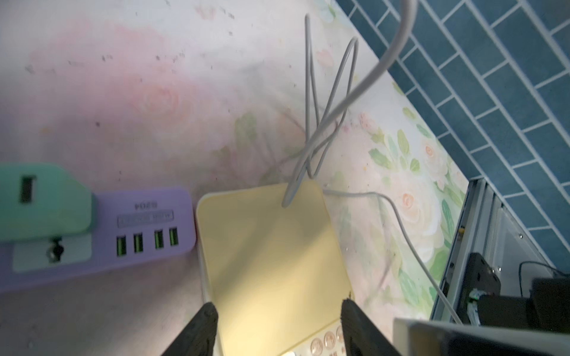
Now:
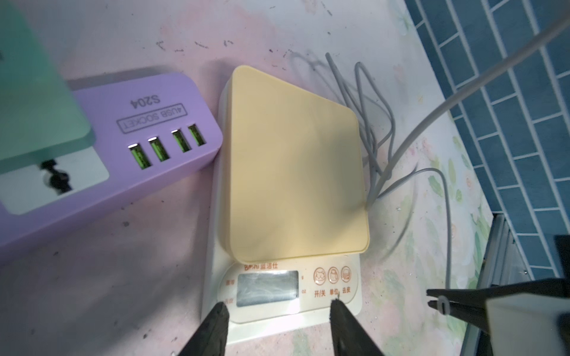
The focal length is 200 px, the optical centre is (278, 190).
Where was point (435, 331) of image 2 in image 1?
[385, 306]
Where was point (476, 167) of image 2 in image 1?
[441, 135]
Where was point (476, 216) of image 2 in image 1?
[442, 183]
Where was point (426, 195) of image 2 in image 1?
[366, 169]
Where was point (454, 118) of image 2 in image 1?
[406, 92]
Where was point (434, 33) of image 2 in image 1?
[368, 15]
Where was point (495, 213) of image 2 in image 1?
[474, 179]
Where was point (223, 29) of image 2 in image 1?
[101, 48]
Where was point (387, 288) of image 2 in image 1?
hidden
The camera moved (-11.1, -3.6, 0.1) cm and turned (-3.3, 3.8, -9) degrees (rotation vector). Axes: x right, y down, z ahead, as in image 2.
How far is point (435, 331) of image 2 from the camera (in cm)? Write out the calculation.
Match in image 1: (385, 306)
Lens distortion: small, but non-square pixels can throw off triangulation
Depth ≈ 26.3 cm
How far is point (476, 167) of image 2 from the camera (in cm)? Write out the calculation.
Match in image 1: (441, 135)
Lens distortion: small
Without the rotation = (441, 135) rotated by (3.3, -3.8, 9) degrees = (429, 150)
Disparity in x = 429 − 476 = -47 px
Pixels from centre = 429 − 278 = 151 px
Depth = (focal length × move right − pixels from centre × move ahead) / disparity = (200 × (-11.1) − 151 × 0.1) / (-47) = (-2220 − 15.1) / (-47) = -2235.1 / (-47) = 47.6 cm
